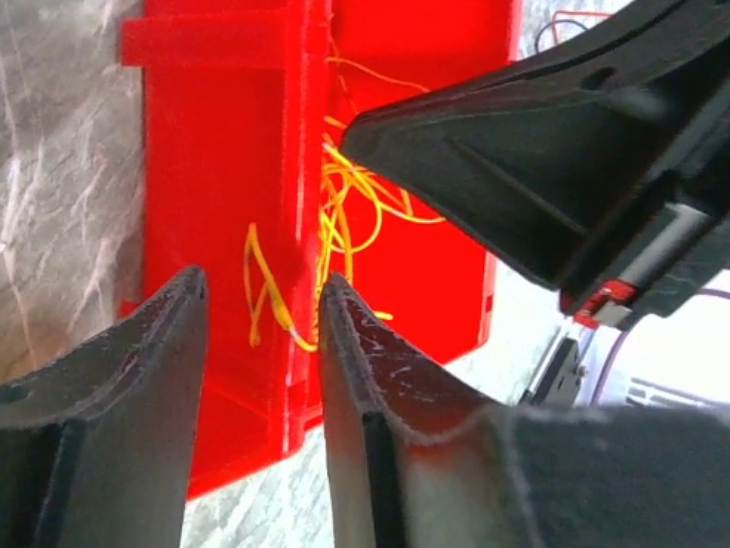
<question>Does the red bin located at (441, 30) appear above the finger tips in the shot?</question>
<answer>yes</answer>
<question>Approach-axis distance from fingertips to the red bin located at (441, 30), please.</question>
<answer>119mm</answer>
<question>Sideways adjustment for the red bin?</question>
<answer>right: 61mm</answer>
